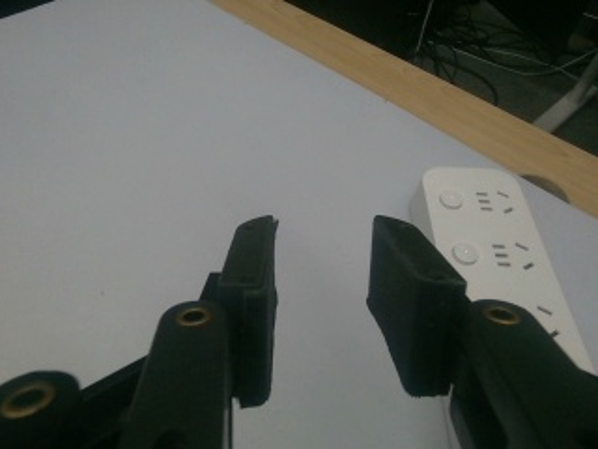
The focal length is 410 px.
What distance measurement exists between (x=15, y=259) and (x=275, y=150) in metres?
0.202

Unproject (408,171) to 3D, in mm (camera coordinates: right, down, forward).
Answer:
(86, -42, 324)

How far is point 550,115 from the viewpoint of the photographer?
1.328m

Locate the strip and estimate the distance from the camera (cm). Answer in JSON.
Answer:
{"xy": [490, 251], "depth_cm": 24.8}

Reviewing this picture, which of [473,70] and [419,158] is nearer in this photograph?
[419,158]

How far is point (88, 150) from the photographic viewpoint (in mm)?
323

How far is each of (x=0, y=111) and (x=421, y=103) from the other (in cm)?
38.7

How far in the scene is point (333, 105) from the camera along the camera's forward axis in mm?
368

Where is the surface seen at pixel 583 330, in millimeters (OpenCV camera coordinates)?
(172, 64, 252)

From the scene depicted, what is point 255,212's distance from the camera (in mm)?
293

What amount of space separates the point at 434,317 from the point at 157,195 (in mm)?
262

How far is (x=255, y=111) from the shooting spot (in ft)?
1.179

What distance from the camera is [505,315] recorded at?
7.1 cm

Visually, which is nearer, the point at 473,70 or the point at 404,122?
the point at 404,122

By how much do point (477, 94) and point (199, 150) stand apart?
4.371ft

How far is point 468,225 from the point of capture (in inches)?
10.21

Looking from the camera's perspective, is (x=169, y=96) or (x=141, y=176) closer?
(x=141, y=176)

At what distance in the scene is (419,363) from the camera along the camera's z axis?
0.258ft
